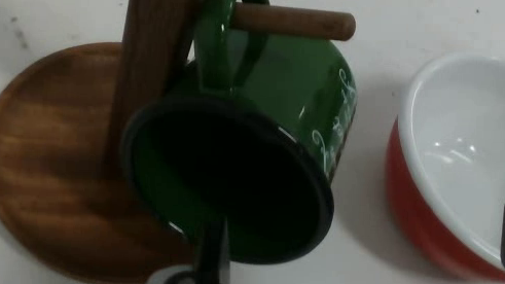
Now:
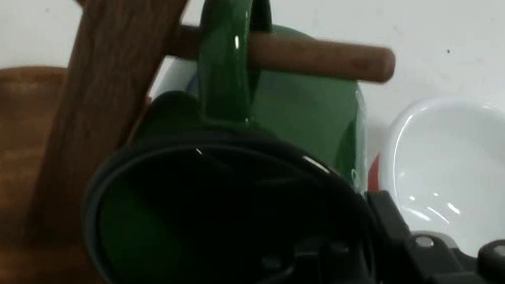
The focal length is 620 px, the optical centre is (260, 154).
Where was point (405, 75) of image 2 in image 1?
[435, 36]
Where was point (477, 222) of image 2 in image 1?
[498, 164]
